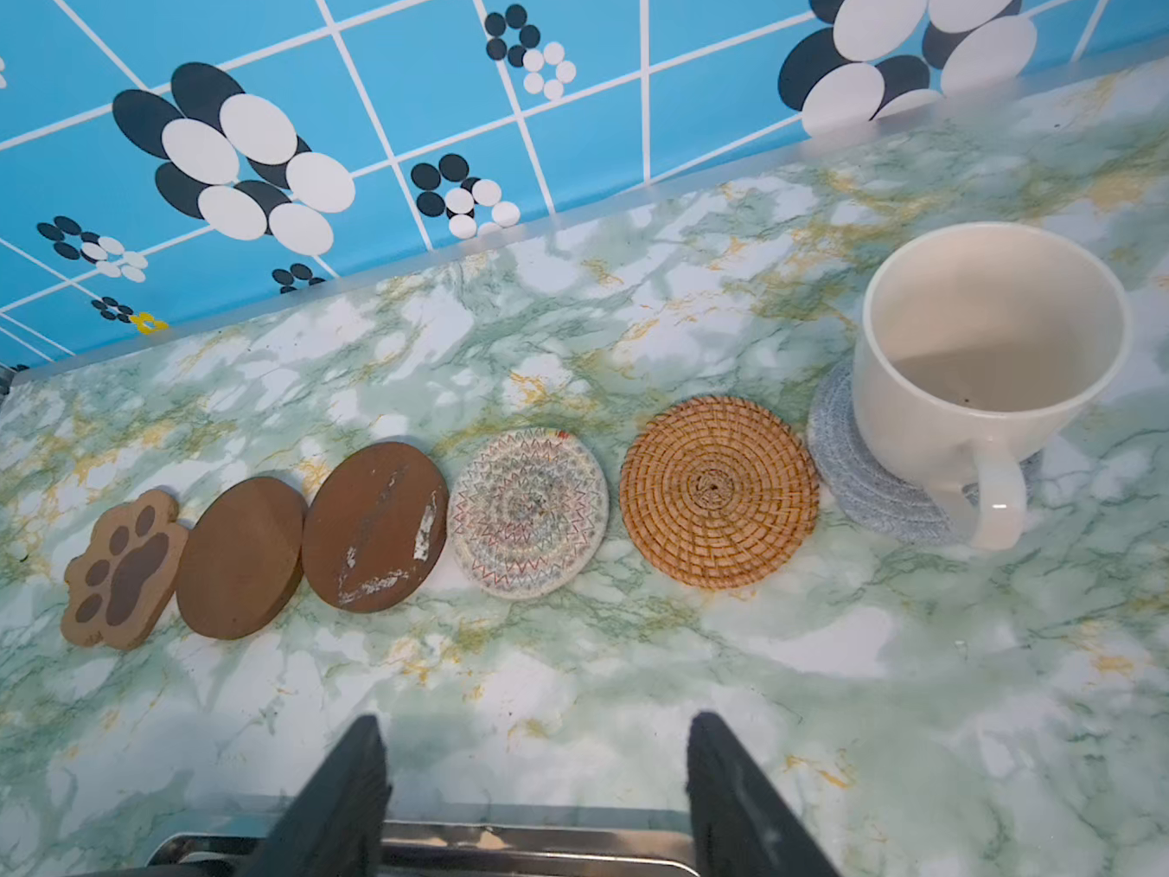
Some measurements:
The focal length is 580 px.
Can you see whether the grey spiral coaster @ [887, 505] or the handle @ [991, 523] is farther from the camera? the grey spiral coaster
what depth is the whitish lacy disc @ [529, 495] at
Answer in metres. approximately 0.36 m
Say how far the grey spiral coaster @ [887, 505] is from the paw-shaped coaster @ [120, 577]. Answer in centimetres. approximately 53 cm
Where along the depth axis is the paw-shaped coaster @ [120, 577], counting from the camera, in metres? approximately 0.45 m
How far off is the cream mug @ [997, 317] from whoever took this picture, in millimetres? approximately 258 mm
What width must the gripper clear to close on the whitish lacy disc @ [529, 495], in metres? approximately 0.10 m
